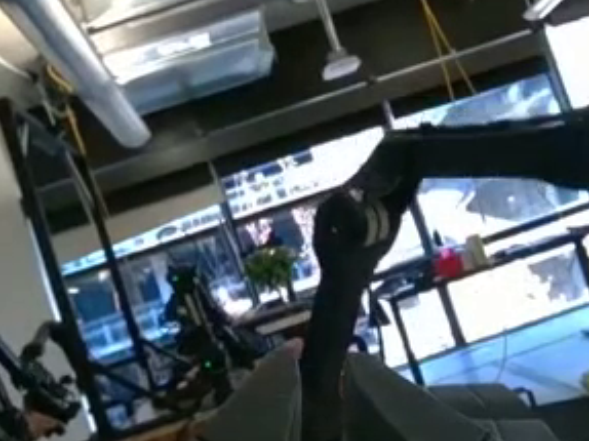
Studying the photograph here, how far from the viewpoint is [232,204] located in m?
4.062

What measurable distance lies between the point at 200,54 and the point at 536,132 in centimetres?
333.9

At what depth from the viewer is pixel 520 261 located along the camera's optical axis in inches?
152.63

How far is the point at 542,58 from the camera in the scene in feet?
13.842

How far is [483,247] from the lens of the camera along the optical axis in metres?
3.852

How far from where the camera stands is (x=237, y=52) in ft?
12.573

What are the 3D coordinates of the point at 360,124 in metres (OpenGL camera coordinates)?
(0.397, 0.583, -4.151)

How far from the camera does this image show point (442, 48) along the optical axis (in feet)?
13.759

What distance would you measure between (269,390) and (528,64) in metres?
4.478

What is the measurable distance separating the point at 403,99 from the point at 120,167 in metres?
1.773

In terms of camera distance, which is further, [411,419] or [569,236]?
[569,236]

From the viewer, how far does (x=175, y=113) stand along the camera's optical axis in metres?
4.085

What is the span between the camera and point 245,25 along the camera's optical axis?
3620 mm

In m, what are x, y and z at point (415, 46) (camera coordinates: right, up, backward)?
(0.737, 1.061, -4.190)

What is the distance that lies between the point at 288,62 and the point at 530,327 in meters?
2.126

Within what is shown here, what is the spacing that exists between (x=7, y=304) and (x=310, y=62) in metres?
2.251

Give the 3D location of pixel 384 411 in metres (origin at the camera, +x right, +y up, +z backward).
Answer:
(0.011, -0.024, -0.082)

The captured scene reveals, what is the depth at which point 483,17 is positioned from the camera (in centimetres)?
421.4

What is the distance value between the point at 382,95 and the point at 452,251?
105.8cm

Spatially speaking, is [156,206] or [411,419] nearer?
[411,419]

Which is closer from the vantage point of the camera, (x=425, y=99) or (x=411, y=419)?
(x=411, y=419)
